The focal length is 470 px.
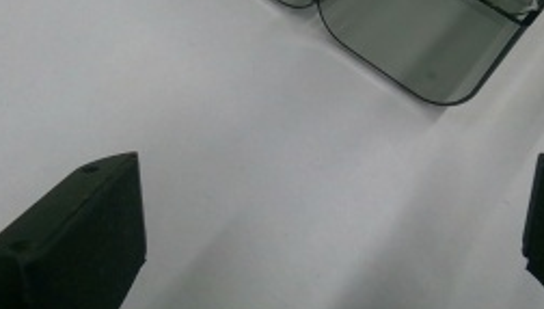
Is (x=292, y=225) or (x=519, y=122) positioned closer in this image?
(x=292, y=225)

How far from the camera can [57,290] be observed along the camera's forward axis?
6.6 cm

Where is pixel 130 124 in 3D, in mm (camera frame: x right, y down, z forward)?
(-43, -9, 146)

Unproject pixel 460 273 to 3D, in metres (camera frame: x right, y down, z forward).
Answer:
(0.053, 0.034, 0.130)

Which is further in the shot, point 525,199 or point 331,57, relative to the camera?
point 331,57

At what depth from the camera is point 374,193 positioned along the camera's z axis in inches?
5.53

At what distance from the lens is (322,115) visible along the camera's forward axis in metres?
0.15

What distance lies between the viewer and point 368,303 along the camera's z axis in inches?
4.88

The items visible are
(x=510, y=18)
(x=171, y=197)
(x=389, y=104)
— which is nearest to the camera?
(x=510, y=18)

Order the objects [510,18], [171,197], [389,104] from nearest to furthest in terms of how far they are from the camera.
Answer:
[510,18] → [171,197] → [389,104]

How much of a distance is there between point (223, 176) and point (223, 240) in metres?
0.02

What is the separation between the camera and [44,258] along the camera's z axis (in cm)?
6.3

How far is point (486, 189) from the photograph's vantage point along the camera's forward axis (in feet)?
0.47

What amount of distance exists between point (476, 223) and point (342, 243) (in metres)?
0.04

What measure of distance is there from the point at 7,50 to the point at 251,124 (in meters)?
0.08

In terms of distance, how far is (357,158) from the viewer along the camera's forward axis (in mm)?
146

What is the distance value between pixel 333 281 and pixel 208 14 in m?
0.10

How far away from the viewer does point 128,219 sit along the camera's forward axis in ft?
0.29

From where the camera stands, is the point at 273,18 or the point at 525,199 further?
the point at 273,18

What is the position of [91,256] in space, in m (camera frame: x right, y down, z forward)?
(-0.028, 0.016, 0.075)

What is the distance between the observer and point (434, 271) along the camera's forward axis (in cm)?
13.0

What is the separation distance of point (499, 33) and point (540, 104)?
0.06 m

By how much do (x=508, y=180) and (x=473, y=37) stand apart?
0.05 m
